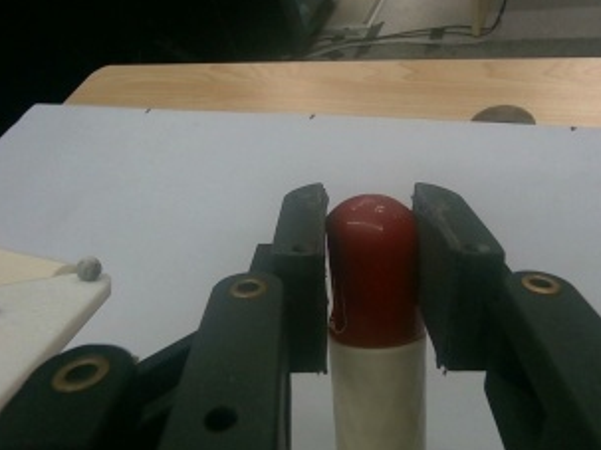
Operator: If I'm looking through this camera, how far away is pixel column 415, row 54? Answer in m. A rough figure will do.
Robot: 1.47 metres
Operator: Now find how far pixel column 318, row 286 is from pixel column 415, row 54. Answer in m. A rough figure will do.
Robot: 1.56 metres
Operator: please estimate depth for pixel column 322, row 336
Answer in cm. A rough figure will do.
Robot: 8 centimetres
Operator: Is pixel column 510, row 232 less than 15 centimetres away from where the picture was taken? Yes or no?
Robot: No
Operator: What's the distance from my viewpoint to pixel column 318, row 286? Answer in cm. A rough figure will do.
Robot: 8 centimetres
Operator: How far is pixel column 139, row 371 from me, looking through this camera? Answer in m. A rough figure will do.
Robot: 0.07 metres
